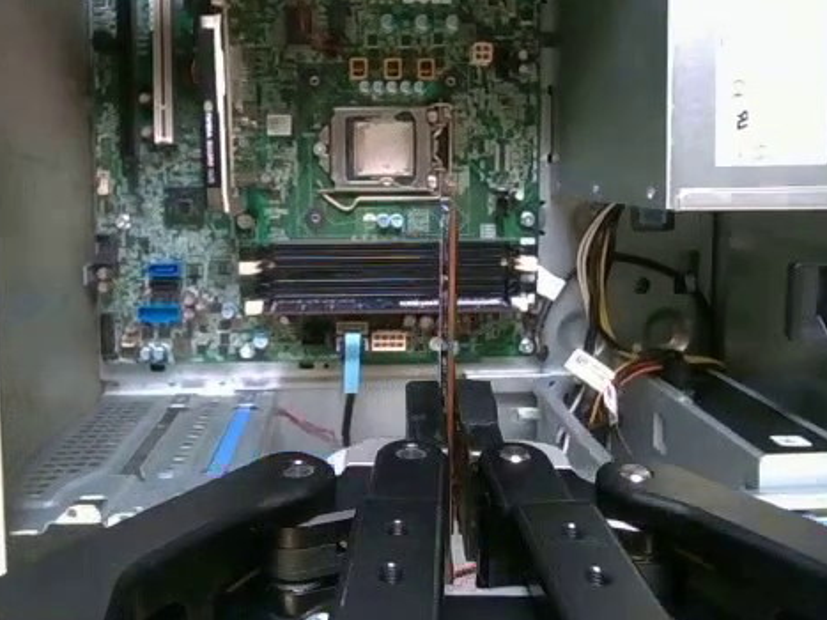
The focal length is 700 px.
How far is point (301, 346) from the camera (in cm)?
39.3
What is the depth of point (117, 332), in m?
0.39
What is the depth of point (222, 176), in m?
0.32
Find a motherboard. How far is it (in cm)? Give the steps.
Location: (307, 112)
Endpoints: (95, 139), (539, 141)
Size in the image = sqrt((539 - 95)^2 + (141 - 139)^2) = 444 px
Physical size ≈ 24.4 cm
Depth = focal length * physical size / size in the image = 700 * 24.4 / 444 = 38.5 cm
